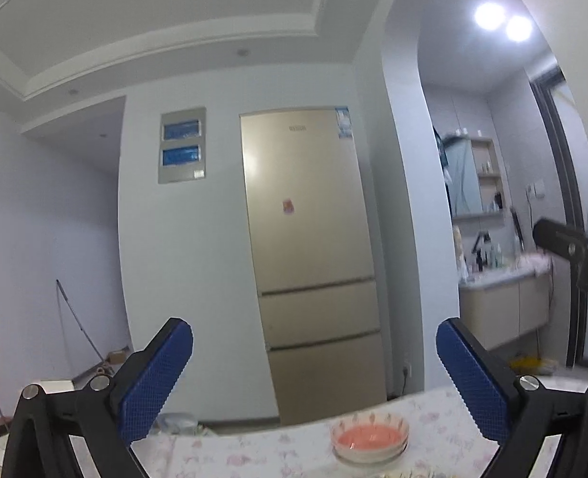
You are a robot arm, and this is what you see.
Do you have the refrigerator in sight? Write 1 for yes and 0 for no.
1
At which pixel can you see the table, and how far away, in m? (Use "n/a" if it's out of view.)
(239, 475), 0.39 metres
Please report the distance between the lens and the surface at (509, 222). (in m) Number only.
1.88
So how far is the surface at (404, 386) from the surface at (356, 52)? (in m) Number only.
2.29
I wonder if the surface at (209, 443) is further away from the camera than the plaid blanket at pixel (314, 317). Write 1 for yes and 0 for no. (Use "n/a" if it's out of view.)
n/a
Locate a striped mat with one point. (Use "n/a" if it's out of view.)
n/a
